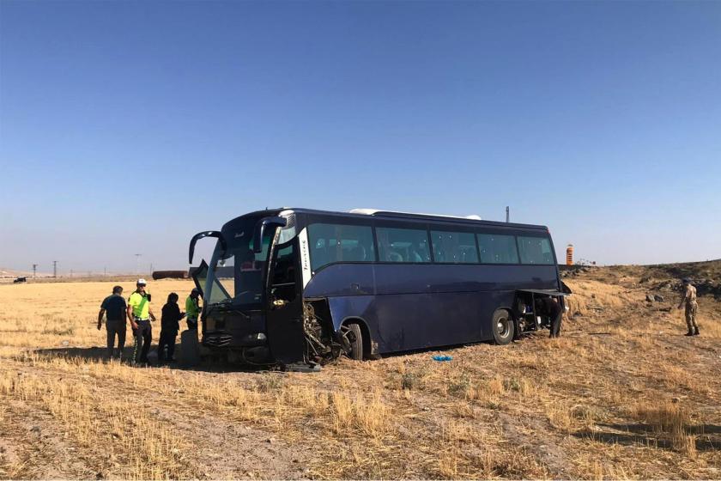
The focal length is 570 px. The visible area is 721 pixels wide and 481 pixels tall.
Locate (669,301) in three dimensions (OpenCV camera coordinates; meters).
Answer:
(18.09, 3.55, 33.31)

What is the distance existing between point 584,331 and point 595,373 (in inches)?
429

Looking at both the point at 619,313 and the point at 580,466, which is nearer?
the point at 580,466

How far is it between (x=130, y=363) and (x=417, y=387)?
660 centimetres

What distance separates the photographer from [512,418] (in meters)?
7.64

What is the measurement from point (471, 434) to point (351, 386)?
3.60 m

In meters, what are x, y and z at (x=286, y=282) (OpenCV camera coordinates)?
(-1.55, 0.87, 11.87)

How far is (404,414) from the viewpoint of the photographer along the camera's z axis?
25.6ft

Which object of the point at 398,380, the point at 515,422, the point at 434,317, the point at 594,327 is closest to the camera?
the point at 515,422

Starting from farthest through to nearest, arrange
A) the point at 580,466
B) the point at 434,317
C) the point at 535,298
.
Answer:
1. the point at 535,298
2. the point at 434,317
3. the point at 580,466

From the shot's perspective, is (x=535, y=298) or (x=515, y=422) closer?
(x=515, y=422)

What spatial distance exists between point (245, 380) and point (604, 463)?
6.67m

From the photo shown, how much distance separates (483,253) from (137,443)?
12426mm

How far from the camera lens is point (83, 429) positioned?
641 cm

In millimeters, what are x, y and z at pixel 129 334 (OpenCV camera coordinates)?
(-7646, 3107, 18781)

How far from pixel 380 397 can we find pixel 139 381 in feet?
14.0

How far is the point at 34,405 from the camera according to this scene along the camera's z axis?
7.72m

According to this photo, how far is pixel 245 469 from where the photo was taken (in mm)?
5469

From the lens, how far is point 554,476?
5.39 meters

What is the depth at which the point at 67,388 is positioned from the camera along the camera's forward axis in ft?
28.5

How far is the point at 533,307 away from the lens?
18500 mm

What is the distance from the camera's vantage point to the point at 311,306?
11.9 metres
